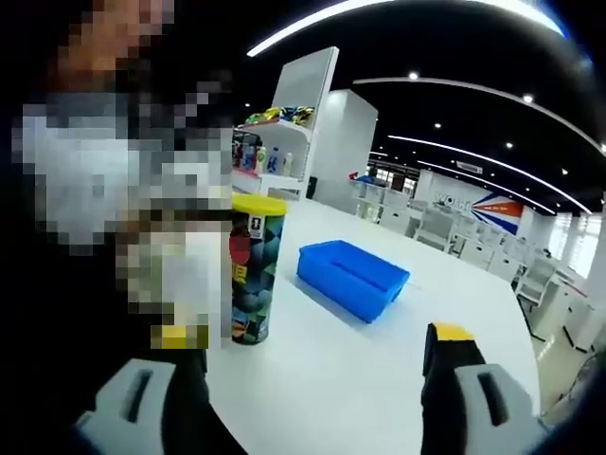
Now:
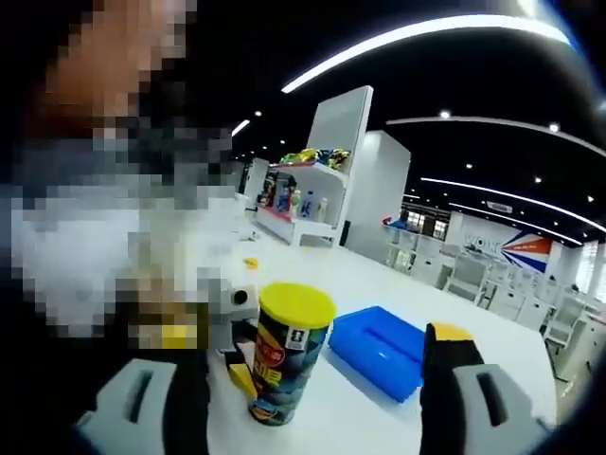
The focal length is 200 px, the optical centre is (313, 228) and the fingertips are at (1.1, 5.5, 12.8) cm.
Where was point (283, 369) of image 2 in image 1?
[248, 263]
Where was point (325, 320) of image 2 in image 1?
[278, 210]
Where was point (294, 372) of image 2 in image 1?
[258, 266]
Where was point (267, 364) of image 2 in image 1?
[236, 262]
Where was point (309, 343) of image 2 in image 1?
[266, 232]
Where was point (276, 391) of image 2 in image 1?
[245, 292]
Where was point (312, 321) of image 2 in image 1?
[267, 208]
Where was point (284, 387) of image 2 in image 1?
[251, 286]
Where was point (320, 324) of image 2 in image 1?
[274, 212]
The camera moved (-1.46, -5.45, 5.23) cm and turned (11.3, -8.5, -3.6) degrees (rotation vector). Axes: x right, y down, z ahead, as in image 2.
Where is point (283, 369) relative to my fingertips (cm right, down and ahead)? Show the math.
Same point in image 1: (248, 263)
Lens distortion: too large to triangulate
Depth ≈ 14.5 cm
Right of the camera ≈ -2.7 cm
Down from the camera ≈ 12.6 cm
From the fingertips = (right, down, depth) - fingertips = (-2.7, 12.6, 14.5) - (1.1, 5.5, 12.8) = (-3.8, 7.1, 1.7) cm
Between the fingers? no
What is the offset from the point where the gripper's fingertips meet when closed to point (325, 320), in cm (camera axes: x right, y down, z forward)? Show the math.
Same point in image 1: (278, 210)
Lens distortion: too large to triangulate
Depth ≈ 14.9 cm
Right of the camera ≈ 0.9 cm
Down from the camera ≈ 7.5 cm
From the fingertips = (right, down, depth) - fingertips = (0.9, 7.5, 14.9) - (1.1, 5.5, 12.8) = (-0.2, 2.0, 2.1) cm
Between the fingers? no
